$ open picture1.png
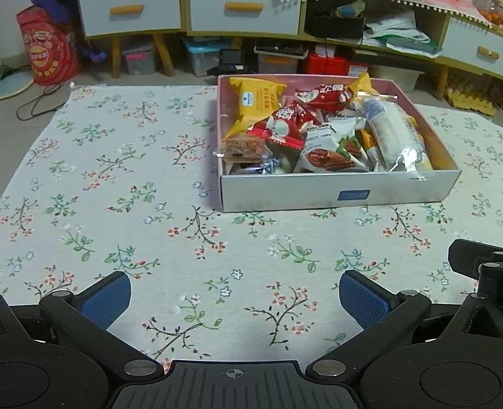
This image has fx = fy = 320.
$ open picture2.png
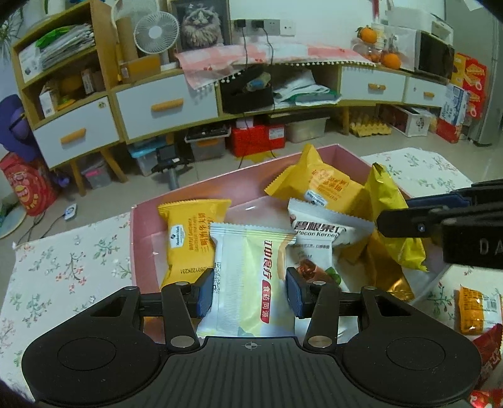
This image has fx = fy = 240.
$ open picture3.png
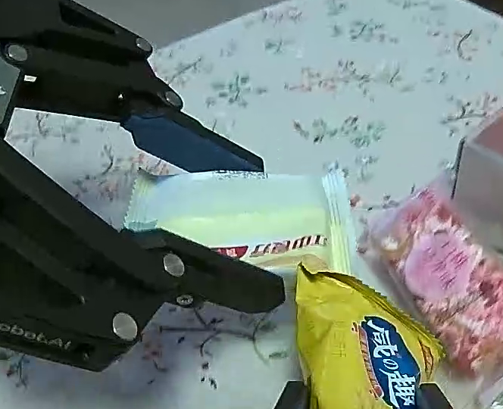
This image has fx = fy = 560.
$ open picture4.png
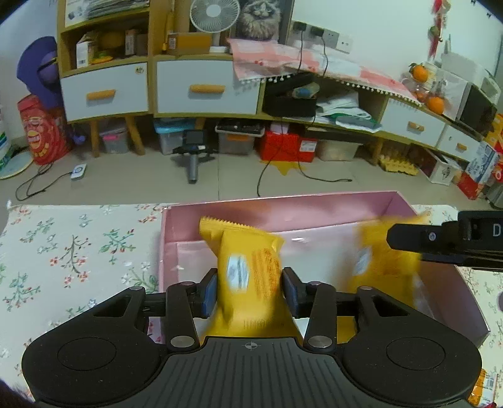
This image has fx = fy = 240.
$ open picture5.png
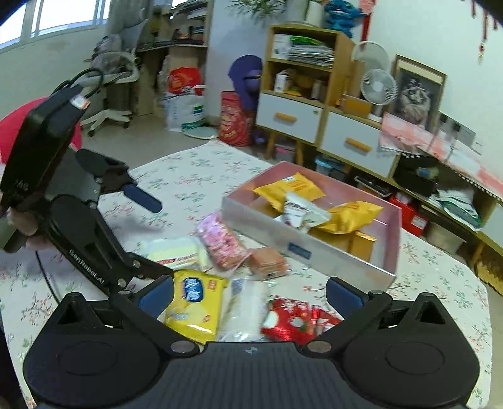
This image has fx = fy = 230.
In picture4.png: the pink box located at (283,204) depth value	8 inches
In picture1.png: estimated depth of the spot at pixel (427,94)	46 inches
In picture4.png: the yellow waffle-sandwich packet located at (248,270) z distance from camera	6 inches
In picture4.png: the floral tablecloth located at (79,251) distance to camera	7 inches
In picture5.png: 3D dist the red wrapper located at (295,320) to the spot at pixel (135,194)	9 inches
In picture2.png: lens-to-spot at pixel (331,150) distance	11 inches
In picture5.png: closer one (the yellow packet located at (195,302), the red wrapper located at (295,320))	the red wrapper
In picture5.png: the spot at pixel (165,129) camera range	65 inches
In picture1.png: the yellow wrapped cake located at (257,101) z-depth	14 inches
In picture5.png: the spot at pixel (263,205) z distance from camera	16 inches
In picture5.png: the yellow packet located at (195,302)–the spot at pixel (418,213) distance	42 inches
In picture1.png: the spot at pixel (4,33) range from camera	42 inches
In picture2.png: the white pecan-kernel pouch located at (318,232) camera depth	7 inches
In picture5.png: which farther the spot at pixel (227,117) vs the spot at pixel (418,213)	the spot at pixel (227,117)
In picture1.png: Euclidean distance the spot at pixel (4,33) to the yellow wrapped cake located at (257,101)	63 inches
